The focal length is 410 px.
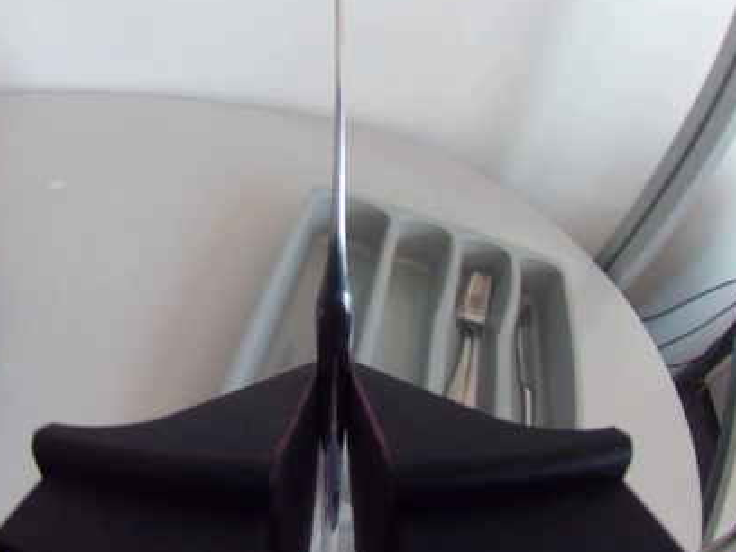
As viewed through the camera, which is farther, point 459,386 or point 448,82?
point 448,82

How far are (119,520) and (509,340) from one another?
37.7 cm

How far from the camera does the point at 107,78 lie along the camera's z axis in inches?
22.29

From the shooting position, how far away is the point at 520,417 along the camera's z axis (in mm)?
342

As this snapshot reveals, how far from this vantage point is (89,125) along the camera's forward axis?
50.1 centimetres

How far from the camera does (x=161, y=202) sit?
42.6cm

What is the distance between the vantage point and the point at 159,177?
45.3 centimetres

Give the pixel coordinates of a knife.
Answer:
(336, 174)

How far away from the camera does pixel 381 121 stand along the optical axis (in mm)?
647

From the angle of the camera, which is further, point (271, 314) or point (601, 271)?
point (601, 271)

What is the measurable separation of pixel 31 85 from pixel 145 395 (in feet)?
2.416

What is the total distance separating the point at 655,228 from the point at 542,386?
11.47 inches

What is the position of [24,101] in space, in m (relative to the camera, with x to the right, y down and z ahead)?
(-0.646, -0.328, 0.519)

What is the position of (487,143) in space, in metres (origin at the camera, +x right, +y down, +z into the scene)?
(0.211, -0.228, 0.667)

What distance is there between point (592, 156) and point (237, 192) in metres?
0.623

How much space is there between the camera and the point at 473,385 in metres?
0.353

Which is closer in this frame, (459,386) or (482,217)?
(459,386)

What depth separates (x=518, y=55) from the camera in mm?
541
